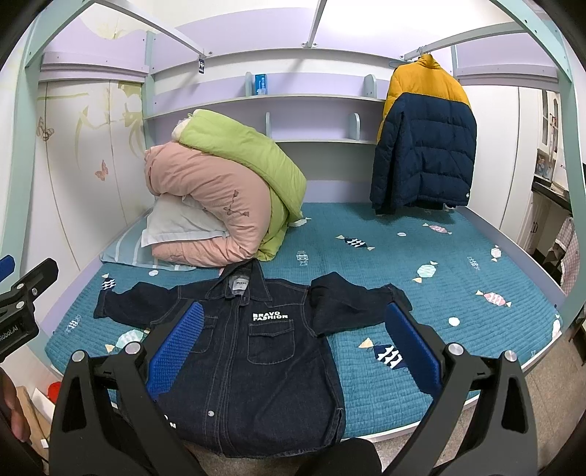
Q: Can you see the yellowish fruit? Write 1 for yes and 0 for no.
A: 0
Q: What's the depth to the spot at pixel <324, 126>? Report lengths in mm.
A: 1103 millimeters
